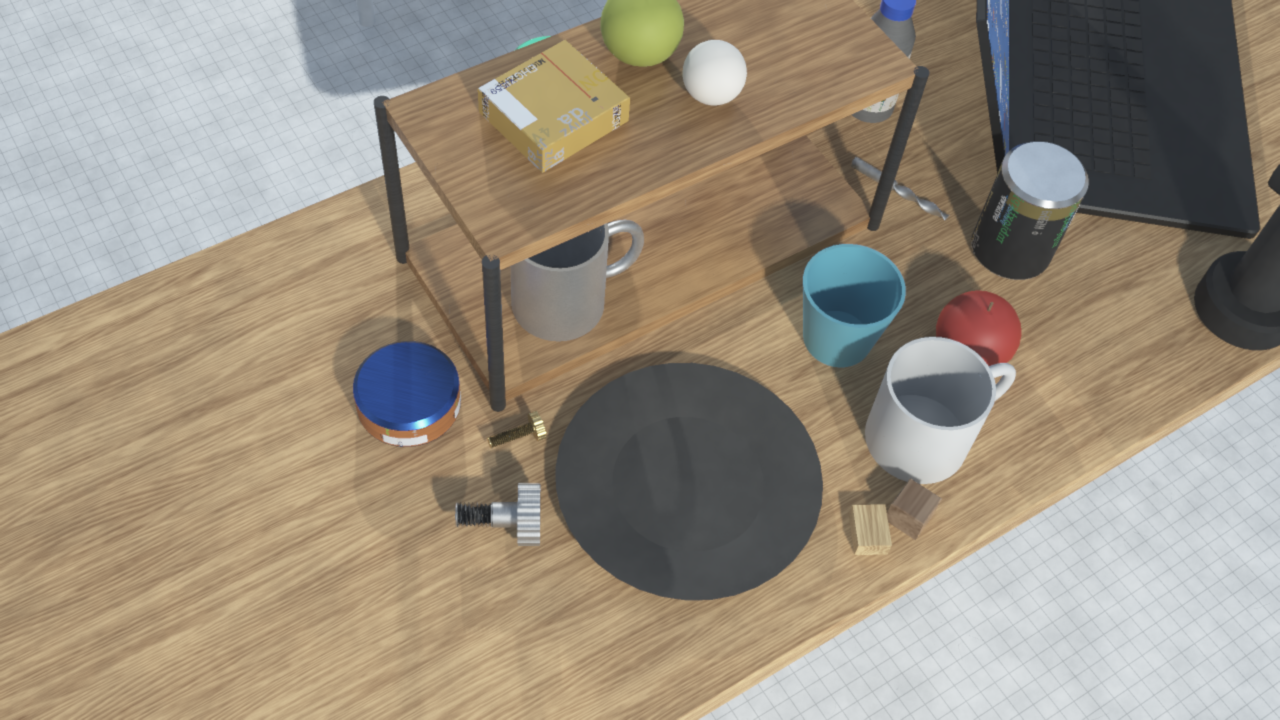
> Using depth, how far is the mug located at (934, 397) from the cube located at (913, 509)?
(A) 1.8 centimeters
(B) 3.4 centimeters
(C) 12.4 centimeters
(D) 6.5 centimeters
C
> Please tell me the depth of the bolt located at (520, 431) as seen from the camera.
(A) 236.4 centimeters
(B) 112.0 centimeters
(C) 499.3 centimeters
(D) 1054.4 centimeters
B
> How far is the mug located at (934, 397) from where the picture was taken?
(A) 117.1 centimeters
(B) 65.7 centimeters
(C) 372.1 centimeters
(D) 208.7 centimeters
A
